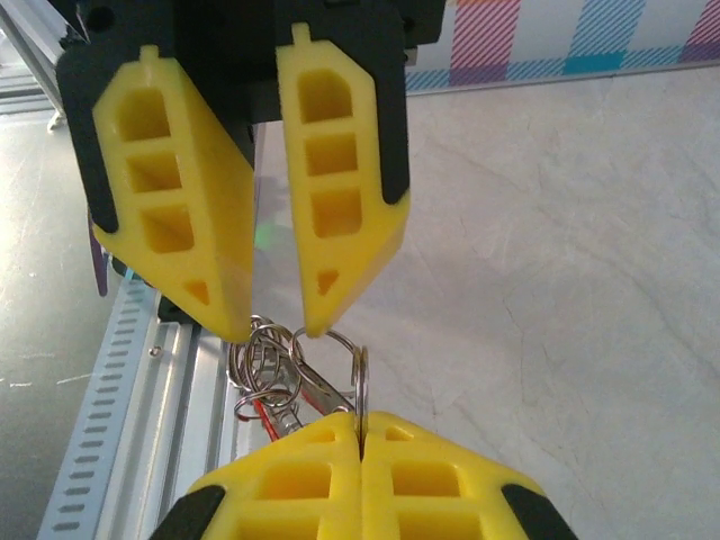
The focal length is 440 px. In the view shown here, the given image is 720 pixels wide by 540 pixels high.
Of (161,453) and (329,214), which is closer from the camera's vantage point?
(329,214)

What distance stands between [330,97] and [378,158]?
0.02m

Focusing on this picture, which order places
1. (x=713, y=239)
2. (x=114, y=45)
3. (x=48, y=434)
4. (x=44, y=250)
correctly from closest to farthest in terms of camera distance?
(x=114, y=45)
(x=48, y=434)
(x=713, y=239)
(x=44, y=250)

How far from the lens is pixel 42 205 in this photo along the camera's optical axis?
51.1 centimetres

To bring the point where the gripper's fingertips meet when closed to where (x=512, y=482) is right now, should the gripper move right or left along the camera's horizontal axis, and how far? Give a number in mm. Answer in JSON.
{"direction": "right", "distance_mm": 21}

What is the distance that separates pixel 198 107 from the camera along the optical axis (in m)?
0.10

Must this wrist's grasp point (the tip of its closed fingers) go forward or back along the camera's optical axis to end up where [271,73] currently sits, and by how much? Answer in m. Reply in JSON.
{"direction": "forward", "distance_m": 0.030}

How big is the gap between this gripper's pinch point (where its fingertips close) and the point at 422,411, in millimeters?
253

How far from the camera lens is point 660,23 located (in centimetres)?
62.5

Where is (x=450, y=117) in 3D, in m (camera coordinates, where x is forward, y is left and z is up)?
(0.556, -0.121, 0.194)

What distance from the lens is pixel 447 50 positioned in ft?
2.07

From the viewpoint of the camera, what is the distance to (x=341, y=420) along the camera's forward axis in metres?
0.09

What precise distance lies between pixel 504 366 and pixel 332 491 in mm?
312

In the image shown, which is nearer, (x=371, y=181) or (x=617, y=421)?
(x=371, y=181)

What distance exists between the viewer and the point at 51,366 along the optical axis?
1.243 ft

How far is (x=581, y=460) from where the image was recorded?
0.987ft

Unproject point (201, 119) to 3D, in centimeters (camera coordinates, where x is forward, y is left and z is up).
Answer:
(9.8, 3.4, 3.4)

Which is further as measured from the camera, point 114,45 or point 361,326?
point 361,326

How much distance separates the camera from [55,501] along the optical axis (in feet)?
1.02

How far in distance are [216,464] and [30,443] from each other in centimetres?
15.2

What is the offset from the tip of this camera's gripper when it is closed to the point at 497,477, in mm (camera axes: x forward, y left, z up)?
(-28, -20, 5)

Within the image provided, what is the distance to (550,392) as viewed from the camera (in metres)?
0.33

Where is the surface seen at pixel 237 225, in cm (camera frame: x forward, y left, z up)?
(11.5, 3.0, 1.2)

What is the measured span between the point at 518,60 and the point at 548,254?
389mm

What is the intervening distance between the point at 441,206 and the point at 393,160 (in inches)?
15.04

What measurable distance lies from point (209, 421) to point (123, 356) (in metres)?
0.11

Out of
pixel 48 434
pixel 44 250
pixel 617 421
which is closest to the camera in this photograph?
pixel 617 421
